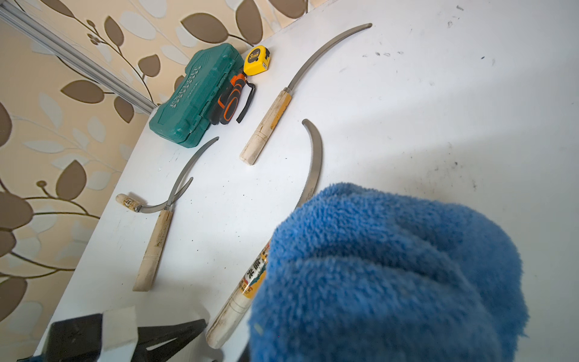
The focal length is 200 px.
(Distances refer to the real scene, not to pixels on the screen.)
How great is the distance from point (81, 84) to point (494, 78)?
3.288 feet

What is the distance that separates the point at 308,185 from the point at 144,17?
614 millimetres

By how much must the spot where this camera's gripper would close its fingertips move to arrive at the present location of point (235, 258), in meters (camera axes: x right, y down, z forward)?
(-0.079, 0.051, 0.176)

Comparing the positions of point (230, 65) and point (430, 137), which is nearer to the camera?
point (430, 137)

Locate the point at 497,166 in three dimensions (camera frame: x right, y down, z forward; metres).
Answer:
(0.169, -0.008, 0.168)

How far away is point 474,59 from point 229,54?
443 mm

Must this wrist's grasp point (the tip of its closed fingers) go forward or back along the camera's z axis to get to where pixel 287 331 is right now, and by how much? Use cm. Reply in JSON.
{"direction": "back", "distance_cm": 4.1}

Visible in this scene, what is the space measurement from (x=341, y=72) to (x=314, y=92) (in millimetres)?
49

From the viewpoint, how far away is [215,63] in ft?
1.488

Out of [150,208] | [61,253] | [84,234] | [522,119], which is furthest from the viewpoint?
[84,234]

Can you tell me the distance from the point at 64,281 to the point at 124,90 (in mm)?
582

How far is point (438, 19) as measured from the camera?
262 millimetres

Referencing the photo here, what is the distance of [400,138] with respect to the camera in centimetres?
22.2

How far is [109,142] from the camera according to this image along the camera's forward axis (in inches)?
27.16

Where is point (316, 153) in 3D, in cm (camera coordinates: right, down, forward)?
(3.1, -3.0, 27.2)

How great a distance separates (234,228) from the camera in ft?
0.966

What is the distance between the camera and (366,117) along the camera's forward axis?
0.839 ft

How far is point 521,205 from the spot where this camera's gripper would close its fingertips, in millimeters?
181

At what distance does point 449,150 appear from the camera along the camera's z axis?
19.2cm

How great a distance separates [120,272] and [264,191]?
0.371 m

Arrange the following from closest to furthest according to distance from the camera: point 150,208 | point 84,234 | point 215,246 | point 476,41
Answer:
point 476,41
point 215,246
point 150,208
point 84,234

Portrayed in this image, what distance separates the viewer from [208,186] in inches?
14.70

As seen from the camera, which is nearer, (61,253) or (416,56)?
(416,56)

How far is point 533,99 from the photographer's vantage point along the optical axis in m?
0.175

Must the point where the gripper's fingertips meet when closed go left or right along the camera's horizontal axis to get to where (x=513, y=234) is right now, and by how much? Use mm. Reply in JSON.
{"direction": "right", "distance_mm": 159}

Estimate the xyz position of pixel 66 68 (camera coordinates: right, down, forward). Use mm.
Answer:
(-701, -309, 622)

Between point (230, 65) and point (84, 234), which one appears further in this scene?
point (84, 234)
